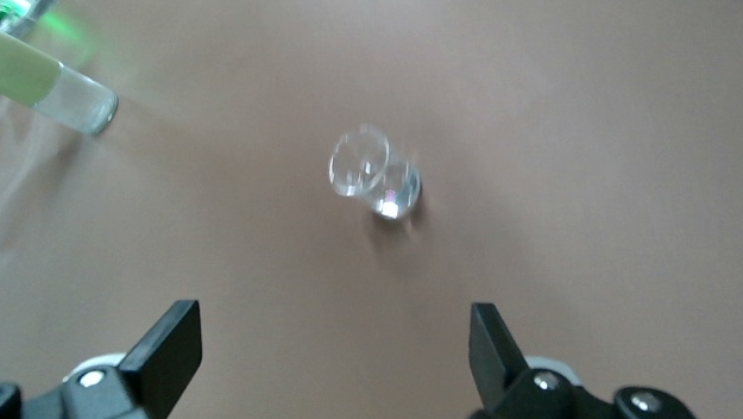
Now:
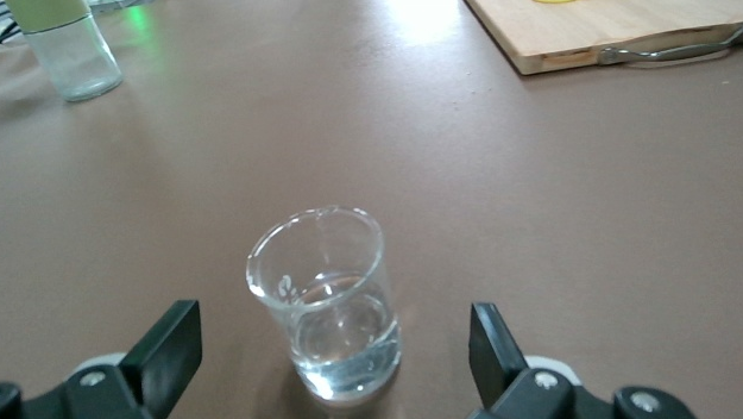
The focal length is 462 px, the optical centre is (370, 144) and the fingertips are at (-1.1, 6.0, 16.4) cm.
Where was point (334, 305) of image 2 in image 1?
[380, 177]
